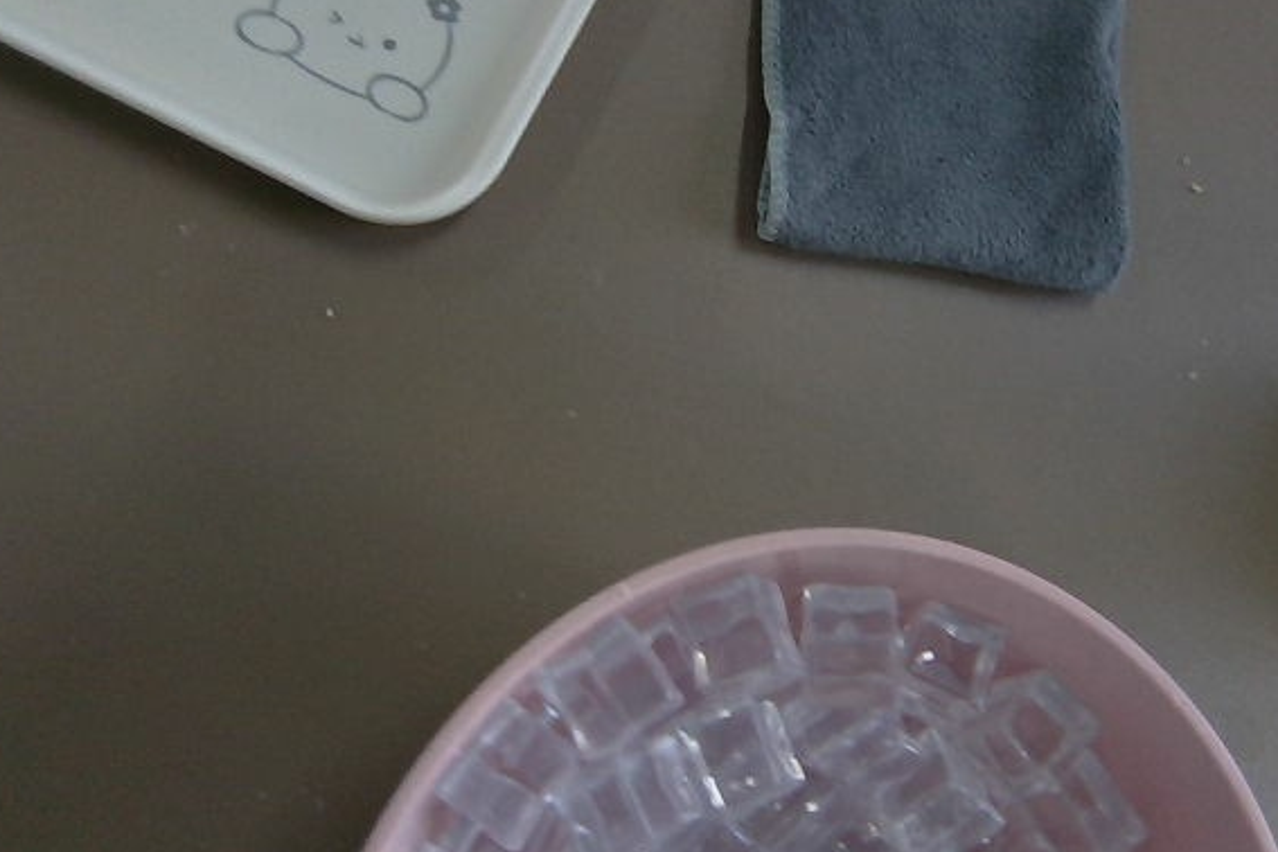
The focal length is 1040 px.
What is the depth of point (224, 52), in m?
0.305
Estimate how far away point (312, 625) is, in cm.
28.2
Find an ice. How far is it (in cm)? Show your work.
Position in the image: (848, 623)
Edge pixels: (803, 629), (900, 629)
Apparent size = 900 - 803 = 97 px
Physical size ≈ 2.3 cm
Depth = focal length × physical size / apparent size = 1040 × 2.3 / 97 = 24.7 cm
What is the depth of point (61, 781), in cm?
26.3
